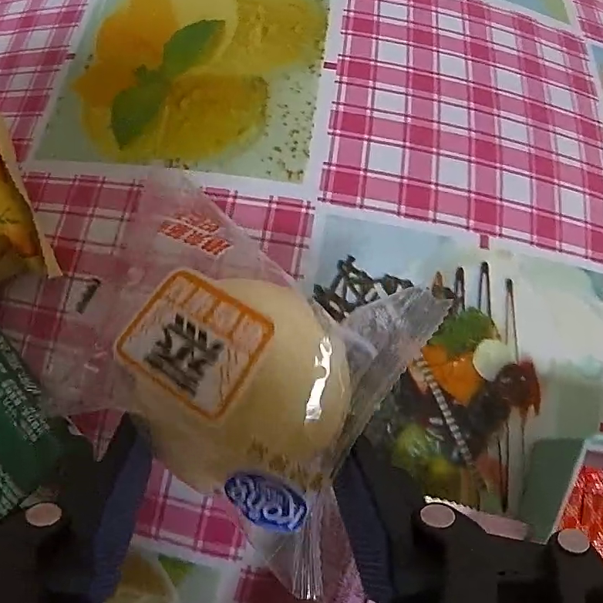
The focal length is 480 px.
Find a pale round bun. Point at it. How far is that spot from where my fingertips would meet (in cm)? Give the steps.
Where the fingertips would meet: pixel (238, 430), depth ≈ 12.9 cm
Pale round bun: pixel (288, 416), depth ≈ 9.5 cm
Ahead = object depth - fingertip depth = 9.5 - 12.9 = -3.4 cm
Right of the fingertips ≈ 1.0 cm
Down from the fingertips ≈ -1.3 cm
Straight-line distance = sqrt(ahead^2 + right^2 + down^2) = sqrt((-3.4)^2 + 1.0^2 + (-1.3)^2) = 3.8 cm
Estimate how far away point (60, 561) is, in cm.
6.7
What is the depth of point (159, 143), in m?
0.175
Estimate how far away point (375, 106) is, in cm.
16.5
